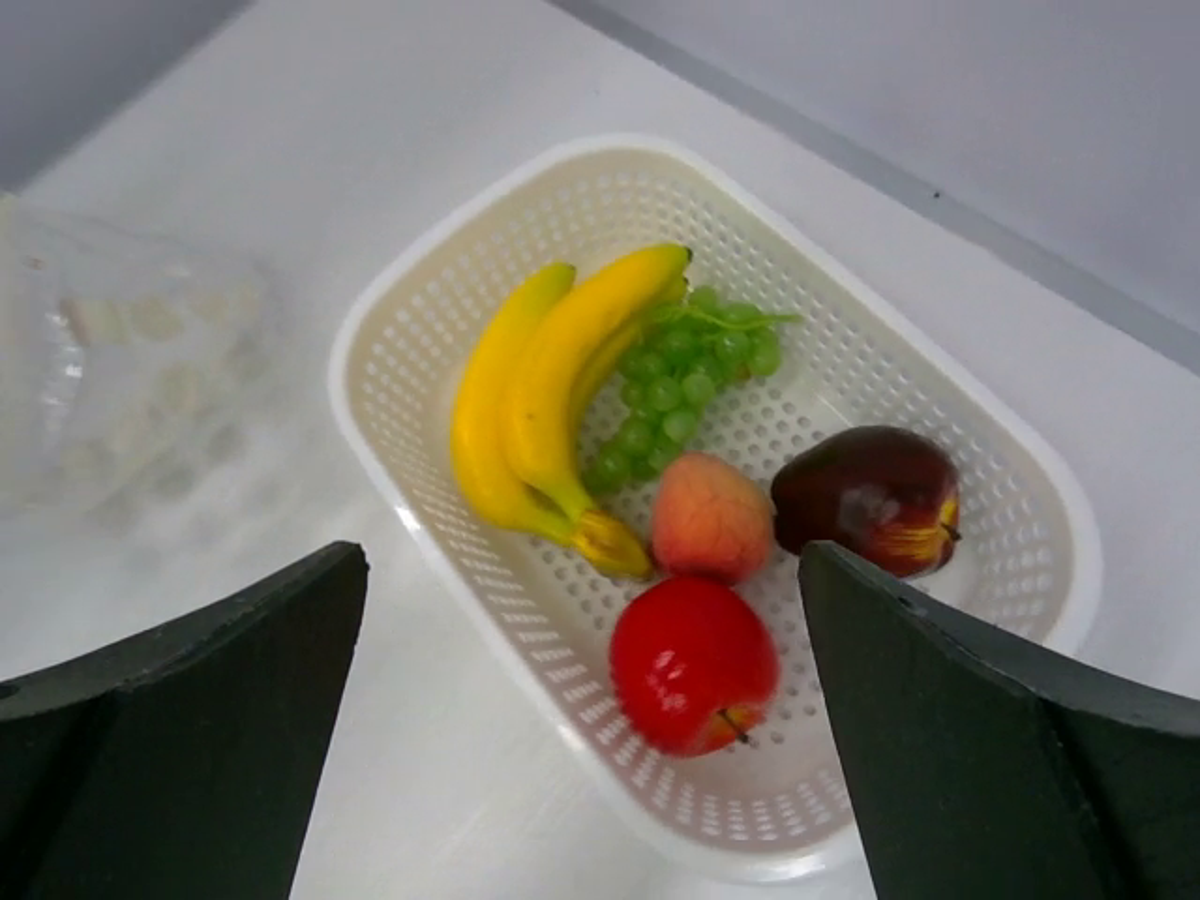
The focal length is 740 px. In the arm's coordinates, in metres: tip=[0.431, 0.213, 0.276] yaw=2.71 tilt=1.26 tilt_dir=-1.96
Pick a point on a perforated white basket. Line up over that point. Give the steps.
Perforated white basket: pixel (743, 814)
Going straight down, the gripper lands at: (640, 662)
Error right in the image: about 0.043 m
Error up in the image: about -0.062 m
Image right, in the arm's axes = (cos(yaw), sin(yaw)) = (cos(2.71), sin(2.71)) = (-0.908, 0.418)
Image up, in the arm's axes = (-sin(yaw), cos(yaw)) = (-0.418, -0.908)
Move = error right * image right + error up * image up = 0.043 * (-0.908, 0.418) + (-0.062) * (-0.418, -0.908) = (-0.013, 0.074) m
Goal = tip + move = (0.431, 0.213) + (-0.013, 0.074) = (0.418, 0.287) m
Length of the move = sqrt((-0.013)^2 + 0.074^2) = 0.075 m
Already lined up (within 0.02 m)? 0.075 >= 0.02, so no
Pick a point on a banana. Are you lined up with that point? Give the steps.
Banana: pixel (535, 420)
Going straight down, the gripper lands at: (640, 662)
Error right in the image: about -0.052 m
Error up in the image: about 0.120 m
Image right, in the arm's axes = (cos(yaw), sin(yaw)) = (cos(2.71), sin(2.71)) = (-0.908, 0.418)
Image up, in the arm's axes = (-sin(yaw), cos(yaw)) = (-0.418, -0.908)
Move = error right * image right + error up * image up = -0.052 * (-0.908, 0.418) + 0.120 * (-0.418, -0.908) = (-0.003, -0.131) m
Goal = tip + move = (0.431, 0.213) + (-0.003, -0.131) = (0.428, 0.082) m
Length of the move = sqrt((-0.003)^2 + (-0.131)^2) = 0.131 m
Lined up (within 0.02 m)? 0.131 >= 0.02, so no
